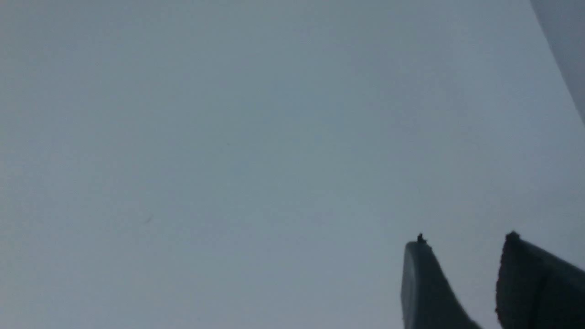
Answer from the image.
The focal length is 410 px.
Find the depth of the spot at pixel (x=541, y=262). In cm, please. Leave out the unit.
9.5

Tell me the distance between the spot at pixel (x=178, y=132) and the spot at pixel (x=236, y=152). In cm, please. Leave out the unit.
6.1

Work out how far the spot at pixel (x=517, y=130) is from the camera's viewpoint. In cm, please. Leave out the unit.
45.1

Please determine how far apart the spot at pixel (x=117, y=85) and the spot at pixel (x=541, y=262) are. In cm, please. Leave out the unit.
41.4

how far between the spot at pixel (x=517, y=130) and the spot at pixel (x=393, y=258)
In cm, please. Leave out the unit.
19.7

